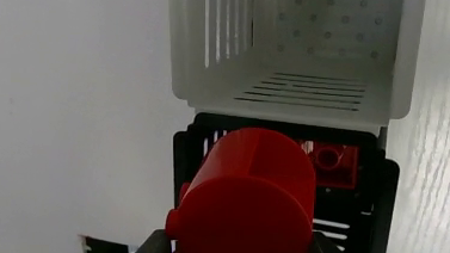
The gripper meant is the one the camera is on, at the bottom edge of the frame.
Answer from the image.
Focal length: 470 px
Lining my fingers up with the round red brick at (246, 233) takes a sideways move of 0.2 centimetres right.
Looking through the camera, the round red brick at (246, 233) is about 13.2 centimetres away.
